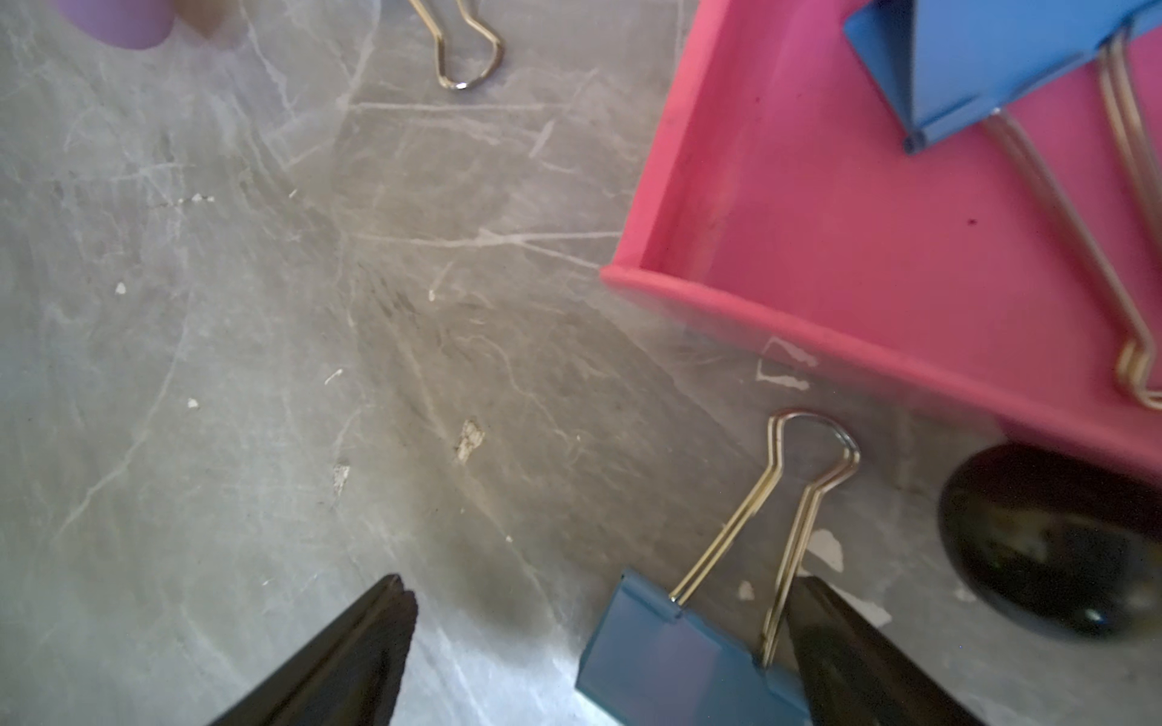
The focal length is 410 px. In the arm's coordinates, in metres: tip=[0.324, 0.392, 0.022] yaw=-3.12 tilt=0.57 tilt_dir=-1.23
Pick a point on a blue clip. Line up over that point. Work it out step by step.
Blue clip: pixel (678, 654)
Where the gripper would land: (606, 571)
Offset right in the image ≈ 0.019 m
Offset up in the image ≈ -0.016 m
Image right, in the arm's axes = (cos(yaw), sin(yaw)) = (cos(-3.12), sin(-3.12)) = (-1.000, -0.022)
Image up, in the arm's axes = (-sin(yaw), cos(yaw)) = (0.022, -1.000)
Move = offset right * image right + offset up * image up = 0.019 * (-1.000, -0.022) + (-0.016) * (0.022, -1.000) = (-0.019, 0.016) m
Goal = tip + move = (0.324, 0.392) + (-0.019, 0.016) = (0.305, 0.408) m
Distance to move = sqrt((-0.019)^2 + 0.016^2) = 0.025 m
Lined up already (within 0.02 m)? 0.025 >= 0.02, so no
